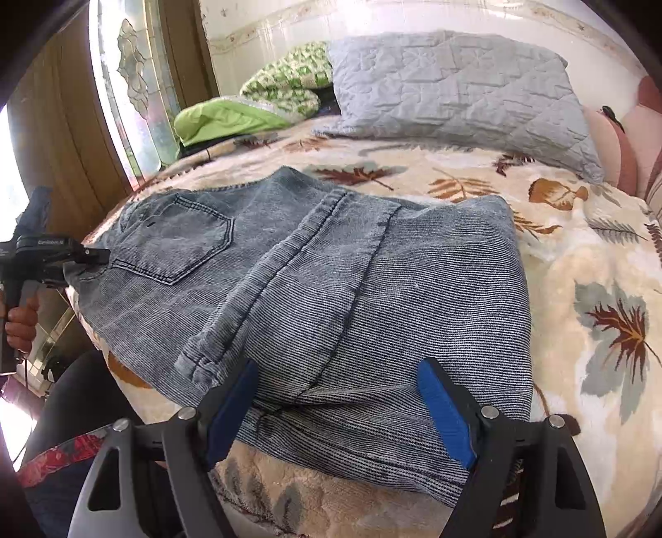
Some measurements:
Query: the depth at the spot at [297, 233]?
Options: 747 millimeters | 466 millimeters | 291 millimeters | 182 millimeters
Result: 182 millimeters
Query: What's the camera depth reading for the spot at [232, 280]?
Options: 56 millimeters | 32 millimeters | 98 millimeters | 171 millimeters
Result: 171 millimeters
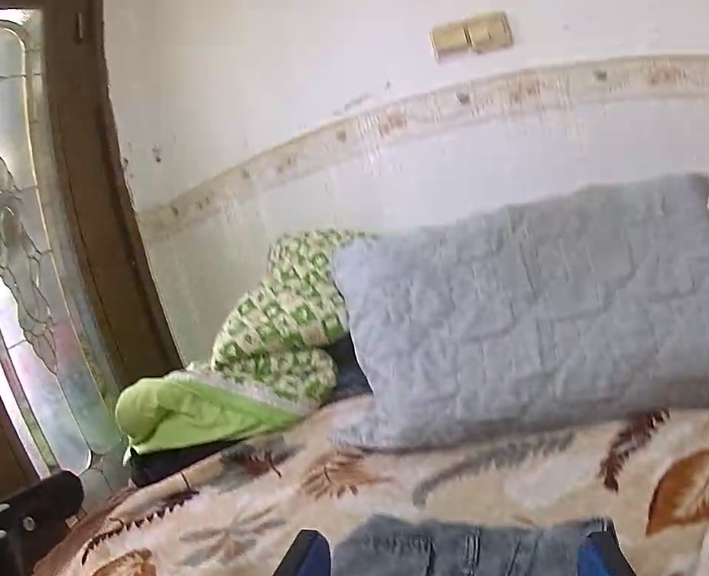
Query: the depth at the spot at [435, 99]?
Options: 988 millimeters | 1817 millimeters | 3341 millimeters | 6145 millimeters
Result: 988 millimeters
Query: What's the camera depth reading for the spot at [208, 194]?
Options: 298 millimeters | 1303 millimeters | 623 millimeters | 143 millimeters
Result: 1303 millimeters
